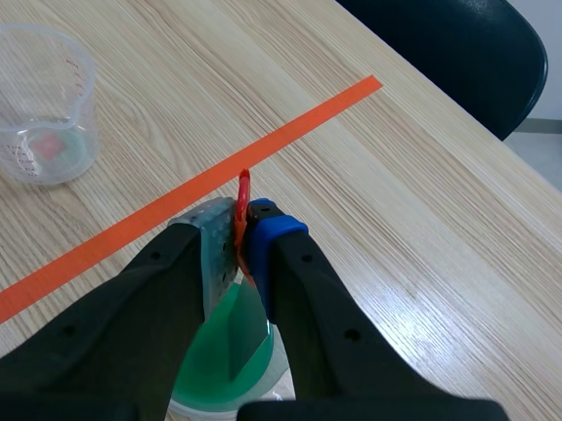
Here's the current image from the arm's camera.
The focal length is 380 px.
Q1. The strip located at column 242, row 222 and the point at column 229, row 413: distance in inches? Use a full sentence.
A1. In the real scene, the strip located at column 242, row 222 and the point at column 229, row 413 are separated by 6.5 inches, point to point.

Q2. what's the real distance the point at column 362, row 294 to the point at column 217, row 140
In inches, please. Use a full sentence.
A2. The point at column 217, row 140 lies at a distance from the point at column 362, row 294 of about 7.4 inches.

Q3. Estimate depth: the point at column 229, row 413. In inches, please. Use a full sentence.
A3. The camera sees the point at column 229, row 413 at a depth of 9.2 inches.

